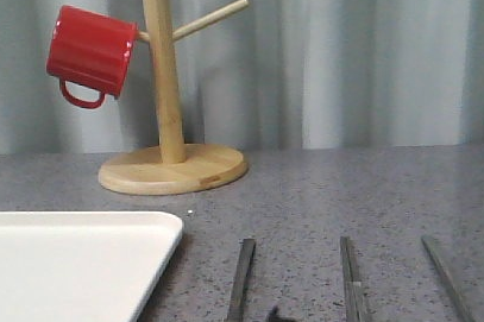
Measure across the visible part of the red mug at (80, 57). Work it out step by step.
Real span ≈ 6.6 cm
Opposite edges: (51, 50), (126, 70)
Span in the image = √((126 - 51)² + (70 - 50)²) = 78 px
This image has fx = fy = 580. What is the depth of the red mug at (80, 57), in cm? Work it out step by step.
Distance from the camera = focal length · real span / span in the image = 580 · 6.6 / 78 = 49.1 cm
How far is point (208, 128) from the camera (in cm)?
68.3
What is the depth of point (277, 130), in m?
0.682
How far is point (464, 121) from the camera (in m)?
0.655
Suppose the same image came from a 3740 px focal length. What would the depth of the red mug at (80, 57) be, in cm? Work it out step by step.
Distance from the camera = focal length · real span / span in the image = 3740 · 6.6 / 78 = 316.5 cm
